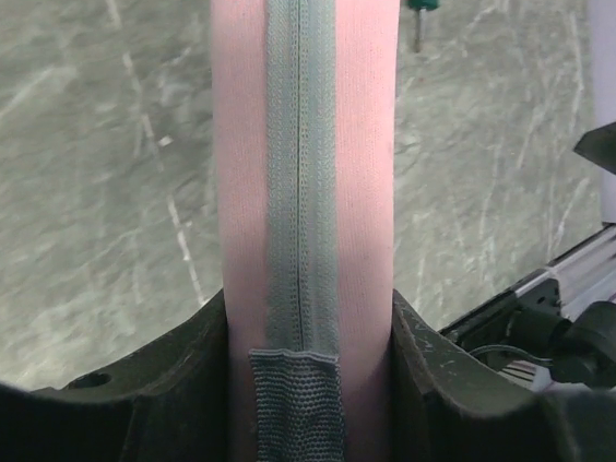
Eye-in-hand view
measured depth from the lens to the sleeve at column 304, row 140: 0.095m.
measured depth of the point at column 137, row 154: 0.332m.
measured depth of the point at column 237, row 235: 0.100m.
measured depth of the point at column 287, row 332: 0.097m.
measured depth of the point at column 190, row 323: 0.109m.
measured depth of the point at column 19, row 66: 0.294m.
